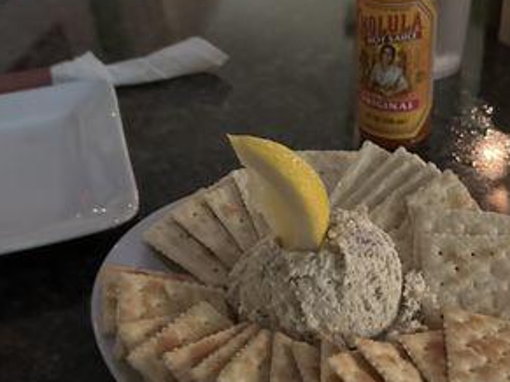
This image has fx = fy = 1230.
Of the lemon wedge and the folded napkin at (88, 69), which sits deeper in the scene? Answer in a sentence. That's the folded napkin.
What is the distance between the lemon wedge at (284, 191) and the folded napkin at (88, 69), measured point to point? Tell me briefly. Approximately 31.6 cm.
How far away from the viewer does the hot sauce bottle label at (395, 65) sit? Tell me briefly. Maybe 68.8 cm.
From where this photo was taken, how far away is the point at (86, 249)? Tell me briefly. Depth: 64.7 cm.
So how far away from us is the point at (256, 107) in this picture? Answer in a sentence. I'd estimate 80.6 cm.
